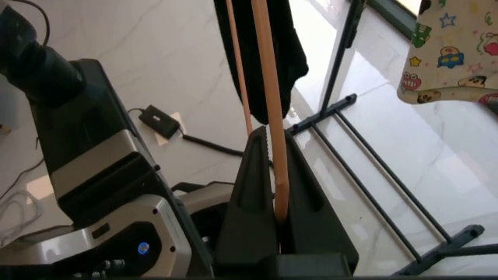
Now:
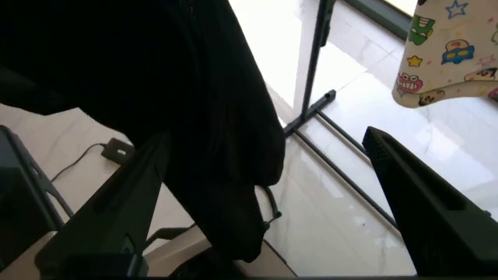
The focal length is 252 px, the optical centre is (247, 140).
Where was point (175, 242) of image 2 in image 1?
[191, 195]
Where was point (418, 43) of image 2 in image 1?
[417, 46]
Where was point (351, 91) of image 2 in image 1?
[371, 98]
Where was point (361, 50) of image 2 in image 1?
[388, 62]
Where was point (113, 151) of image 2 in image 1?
[149, 116]
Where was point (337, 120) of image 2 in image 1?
[354, 122]
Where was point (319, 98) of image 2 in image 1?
[340, 99]
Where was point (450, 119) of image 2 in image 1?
[463, 138]
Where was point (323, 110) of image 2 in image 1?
[342, 111]
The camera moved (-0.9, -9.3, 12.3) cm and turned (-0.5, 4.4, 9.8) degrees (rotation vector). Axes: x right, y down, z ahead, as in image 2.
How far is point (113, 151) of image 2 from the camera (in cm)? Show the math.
In image 1: (149, 116)
Lens distortion: small
Without the rotation = (149, 116) rotated by (0.5, -4.4, -9.8) degrees = (123, 132)
Disparity in y = 132 - 151 = -19 px
Pixels from centre = 132 - 140 = -8 px
Depth = (focal length × move down - pixels from centre × move ahead) / disparity = (252 × (-9.3) - (-8) × 12.3) / (-19) = (-2343.6 - (-98.4)) / (-19) = -2245.2 / (-19) = 118.2 cm
